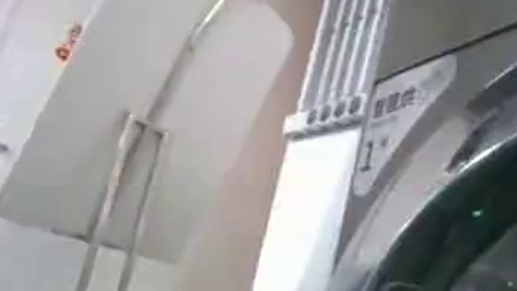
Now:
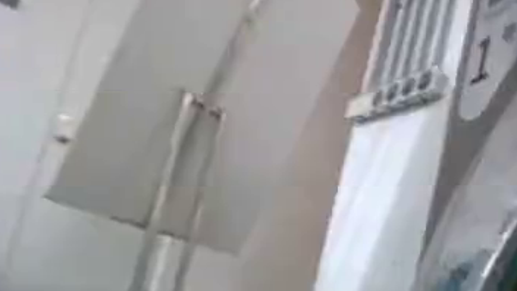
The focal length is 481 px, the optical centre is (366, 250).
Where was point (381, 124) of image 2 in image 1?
[314, 141]
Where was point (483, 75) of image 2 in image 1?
[368, 167]
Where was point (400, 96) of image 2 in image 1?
[332, 117]
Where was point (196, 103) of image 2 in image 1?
[139, 124]
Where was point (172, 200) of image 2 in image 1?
[114, 214]
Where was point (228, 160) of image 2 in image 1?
[169, 176]
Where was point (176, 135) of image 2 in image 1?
[120, 154]
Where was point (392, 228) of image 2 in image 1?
[325, 239]
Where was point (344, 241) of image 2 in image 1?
[280, 250]
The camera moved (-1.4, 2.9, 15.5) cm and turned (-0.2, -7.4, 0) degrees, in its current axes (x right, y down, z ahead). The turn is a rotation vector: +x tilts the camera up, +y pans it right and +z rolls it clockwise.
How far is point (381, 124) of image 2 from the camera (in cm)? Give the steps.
Same point in image 1: (314, 141)
Lens distortion: small
Corrected for the turn = (314, 141) rotated by (0.2, 7.4, 0) degrees = (376, 140)
Shift in y = 140 - 124 = 16 px
Pixels from centre = 140 - 250 = -110 px
Depth = (focal length * move down - pixels from centre * move ahead) / shift = (481 * 2.9 - (-110) * 15.5) / 16 = (1394.9 - (-1705)) / 16 = 3099.9 / 16 = 193.7 cm
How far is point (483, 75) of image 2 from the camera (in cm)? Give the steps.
Same point in image 1: (368, 167)
Lens distortion: small
Corrected for the turn = (368, 167) rotated by (0.2, 7.4, 0) degrees = (431, 165)
Shift in y = 165 - 75 = 90 px
Pixels from centre = 165 - 250 = -85 px
Depth = (focal length * move down - pixels from centre * move ahead) / shift = (481 * 2.9 - (-85) * 15.5) / 90 = (1394.9 - (-1317.5)) / 90 = 2712.4 / 90 = 30.1 cm
